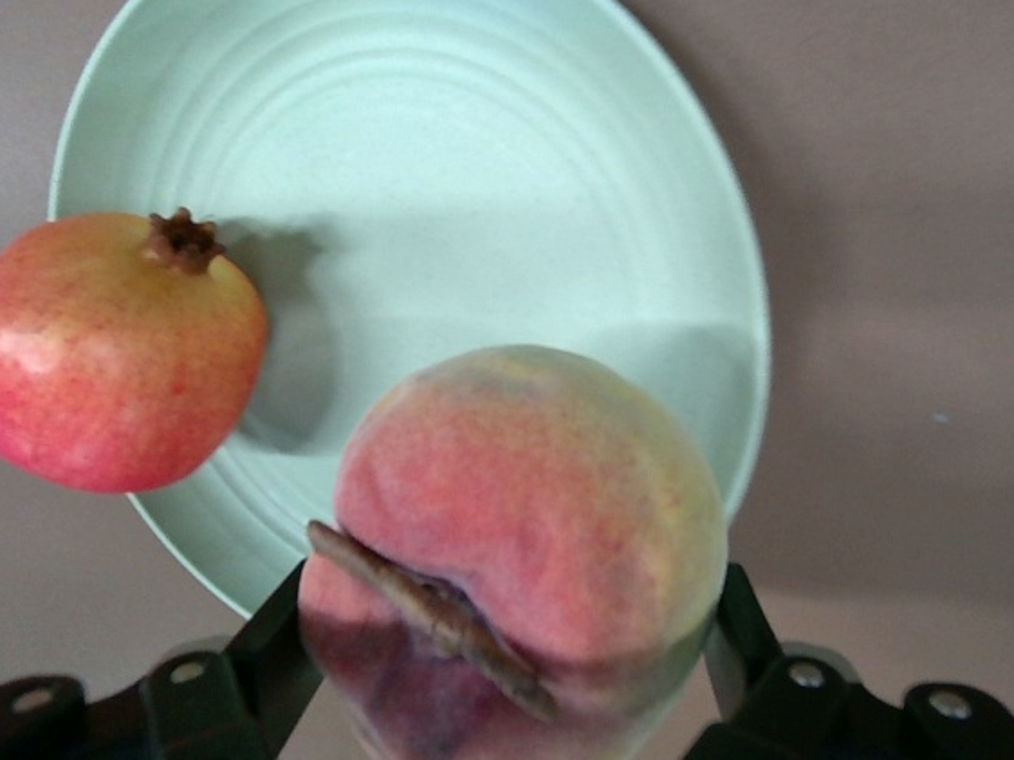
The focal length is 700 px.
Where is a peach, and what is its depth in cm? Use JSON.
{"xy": [534, 511], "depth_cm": 11.2}
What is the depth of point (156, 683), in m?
0.105
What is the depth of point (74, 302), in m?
0.171
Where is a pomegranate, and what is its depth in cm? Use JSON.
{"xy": [129, 331], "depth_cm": 17.5}
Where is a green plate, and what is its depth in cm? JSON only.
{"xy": [442, 147], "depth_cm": 20.4}
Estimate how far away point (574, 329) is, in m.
0.207
